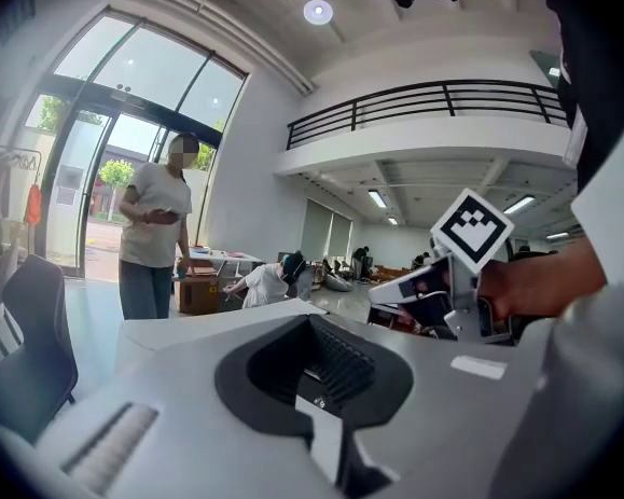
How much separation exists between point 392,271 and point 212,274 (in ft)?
19.95

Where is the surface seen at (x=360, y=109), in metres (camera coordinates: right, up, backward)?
(0.872, 2.458, -2.232)

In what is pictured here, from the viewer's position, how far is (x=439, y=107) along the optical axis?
148.3 cm

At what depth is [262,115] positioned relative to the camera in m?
2.63

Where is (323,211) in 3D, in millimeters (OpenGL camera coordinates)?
(373, 1185, -5005)

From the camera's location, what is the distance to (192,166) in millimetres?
2165

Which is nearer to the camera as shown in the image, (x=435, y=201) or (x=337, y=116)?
(x=337, y=116)

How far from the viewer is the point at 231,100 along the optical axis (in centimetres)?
224.1

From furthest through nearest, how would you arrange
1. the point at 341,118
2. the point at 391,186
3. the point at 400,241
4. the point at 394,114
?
the point at 400,241 → the point at 391,186 → the point at 341,118 → the point at 394,114

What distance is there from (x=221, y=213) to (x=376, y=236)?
5.64 metres

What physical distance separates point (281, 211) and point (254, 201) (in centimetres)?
73.8

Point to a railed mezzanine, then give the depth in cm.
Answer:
(431, 105), 154.3 cm

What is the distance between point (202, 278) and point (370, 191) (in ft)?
11.06

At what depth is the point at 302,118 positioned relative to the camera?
2.92 metres

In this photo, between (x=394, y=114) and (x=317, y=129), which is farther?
(x=317, y=129)

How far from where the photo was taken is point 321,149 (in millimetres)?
2454

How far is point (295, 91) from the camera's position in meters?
2.98

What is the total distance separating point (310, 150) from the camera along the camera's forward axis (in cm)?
258.3
